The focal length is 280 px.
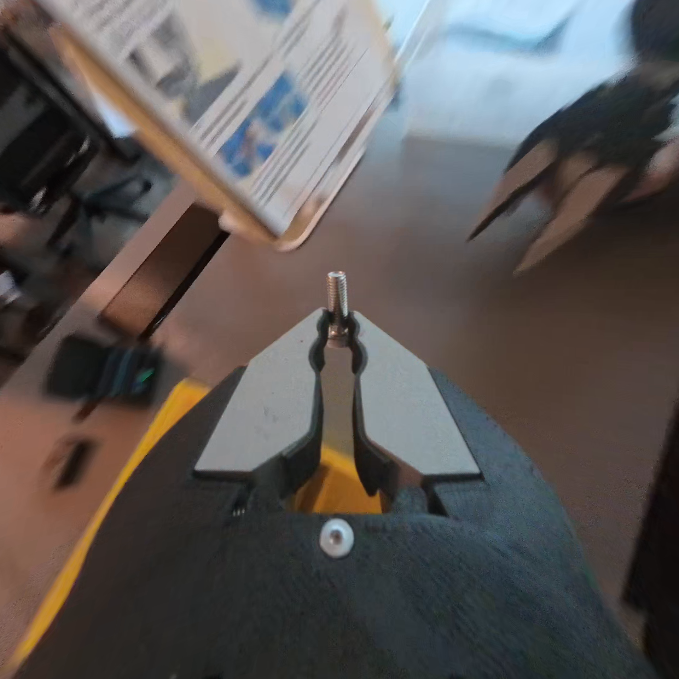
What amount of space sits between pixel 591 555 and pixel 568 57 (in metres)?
0.628

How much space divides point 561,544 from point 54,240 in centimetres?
241.2

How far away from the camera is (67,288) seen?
1554mm

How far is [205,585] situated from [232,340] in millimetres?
368

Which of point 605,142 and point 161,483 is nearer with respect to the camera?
point 161,483

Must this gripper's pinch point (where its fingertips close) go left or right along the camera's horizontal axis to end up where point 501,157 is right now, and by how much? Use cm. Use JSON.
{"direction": "right", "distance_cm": 23.2}

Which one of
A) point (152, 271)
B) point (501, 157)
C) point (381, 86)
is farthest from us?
point (152, 271)

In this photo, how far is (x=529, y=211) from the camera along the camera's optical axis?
37.0 cm

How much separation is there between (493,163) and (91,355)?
59.4 centimetres

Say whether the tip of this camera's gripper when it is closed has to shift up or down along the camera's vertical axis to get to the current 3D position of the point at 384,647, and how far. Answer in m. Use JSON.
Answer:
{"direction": "down", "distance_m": 0.057}

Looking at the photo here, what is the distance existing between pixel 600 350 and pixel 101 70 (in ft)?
1.642

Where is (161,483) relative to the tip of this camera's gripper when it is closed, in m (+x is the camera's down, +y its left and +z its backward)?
(0.046, 0.038, 0.091)

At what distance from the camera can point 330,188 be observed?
0.327 m

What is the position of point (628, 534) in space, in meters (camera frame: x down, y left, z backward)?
(0.167, -0.248, -0.244)

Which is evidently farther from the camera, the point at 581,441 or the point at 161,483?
the point at 581,441

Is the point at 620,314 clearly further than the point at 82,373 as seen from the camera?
No

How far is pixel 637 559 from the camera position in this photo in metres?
0.237

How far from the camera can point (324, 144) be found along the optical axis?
1.082 feet

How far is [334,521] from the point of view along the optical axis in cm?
5.2

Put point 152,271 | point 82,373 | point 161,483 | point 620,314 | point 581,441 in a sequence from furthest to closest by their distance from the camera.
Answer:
point 152,271
point 82,373
point 620,314
point 581,441
point 161,483

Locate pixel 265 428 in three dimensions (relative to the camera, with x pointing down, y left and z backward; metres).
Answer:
(0.023, 0.019, -0.074)

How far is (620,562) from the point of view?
23.8 cm

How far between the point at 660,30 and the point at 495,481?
292mm

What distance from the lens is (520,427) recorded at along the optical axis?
0.945 ft

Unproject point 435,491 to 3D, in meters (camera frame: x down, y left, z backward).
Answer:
(0.032, -0.020, -0.061)

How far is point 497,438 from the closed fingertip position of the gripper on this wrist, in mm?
98

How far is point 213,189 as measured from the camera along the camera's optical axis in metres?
0.267
